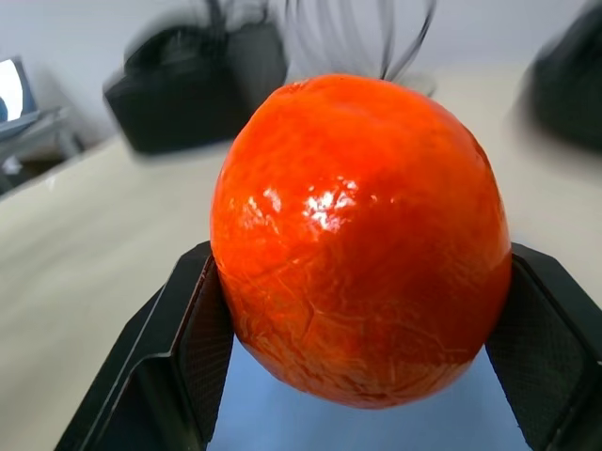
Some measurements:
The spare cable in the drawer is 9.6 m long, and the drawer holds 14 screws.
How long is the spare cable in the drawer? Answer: The spare cable is 9.6 m long.
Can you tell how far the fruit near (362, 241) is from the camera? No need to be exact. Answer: 58 mm
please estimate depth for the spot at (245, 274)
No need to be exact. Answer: 67 mm
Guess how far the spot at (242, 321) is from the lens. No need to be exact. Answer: 72 mm
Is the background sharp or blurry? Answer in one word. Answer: Blurry
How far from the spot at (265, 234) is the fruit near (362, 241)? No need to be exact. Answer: 16 mm
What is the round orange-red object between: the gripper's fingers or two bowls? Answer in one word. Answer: Fingers
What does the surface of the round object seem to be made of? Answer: It seems to have a smooth, glossy skin or a plastic-like coating.
